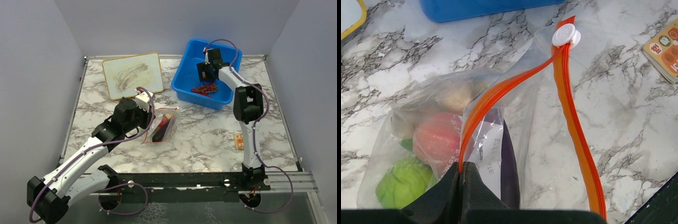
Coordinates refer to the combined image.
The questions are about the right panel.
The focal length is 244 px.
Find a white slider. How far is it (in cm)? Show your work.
Pixel: (565, 36)
Endpoints: (557, 28), (574, 46)
Size in the image = sqrt((574 - 557)**2 + (46 - 28)**2) = 25 px
Real size ~ 1.5 cm
Distance from the camera = focal length * real size / size in the image = 244 * 1.5 / 25 = 14.6 cm
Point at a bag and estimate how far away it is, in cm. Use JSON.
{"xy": [430, 100], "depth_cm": 33.2}
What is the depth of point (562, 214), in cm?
3.4
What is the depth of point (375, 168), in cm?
30.9
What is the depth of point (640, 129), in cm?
37.7
